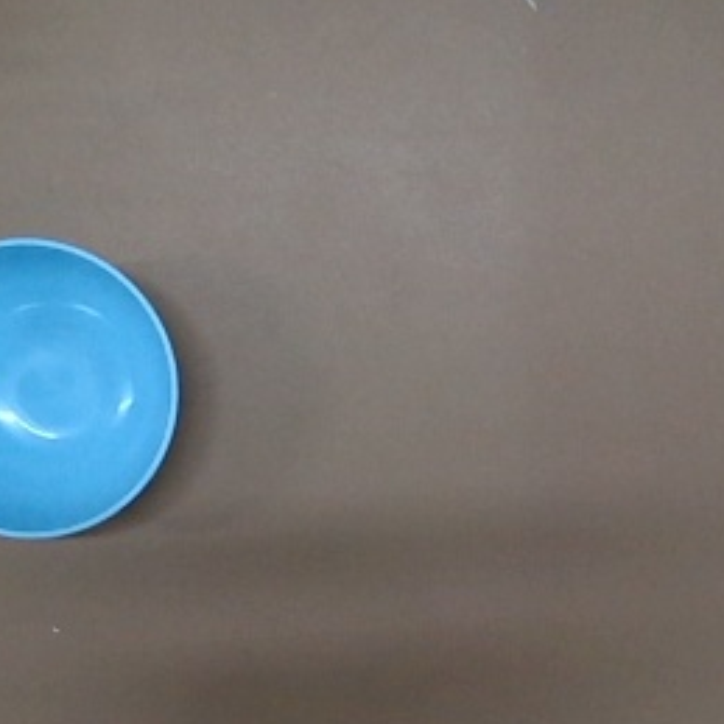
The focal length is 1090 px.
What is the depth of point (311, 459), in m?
0.54
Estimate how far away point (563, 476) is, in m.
0.54
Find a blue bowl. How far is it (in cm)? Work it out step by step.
Pixel: (29, 362)
Opposite edges: (27, 239), (27, 538)
Apparent span = 538 - 239 = 299 px
True span ≈ 13.6 cm
Distance = focal length * true span / apparent span = 1090 * 13.6 / 299 = 49.6 cm
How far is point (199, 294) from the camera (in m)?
0.53
